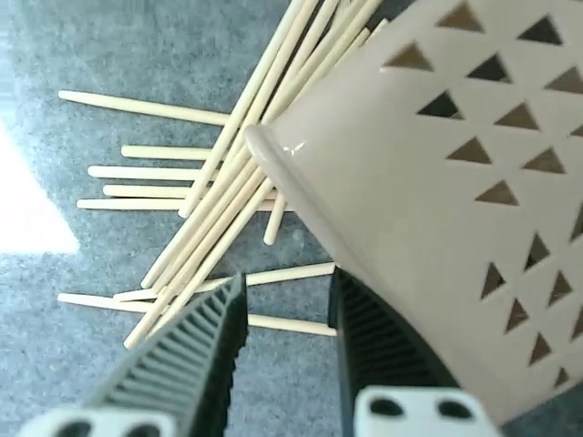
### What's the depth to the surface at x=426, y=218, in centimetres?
about 12.8 cm

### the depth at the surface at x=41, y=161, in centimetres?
about 20.7 cm

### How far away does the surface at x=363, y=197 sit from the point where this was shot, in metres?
about 0.126 m

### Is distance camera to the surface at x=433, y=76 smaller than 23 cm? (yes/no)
yes

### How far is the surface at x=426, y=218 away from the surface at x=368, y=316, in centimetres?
about 4.0 cm

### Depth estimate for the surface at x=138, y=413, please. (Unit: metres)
about 0.074 m

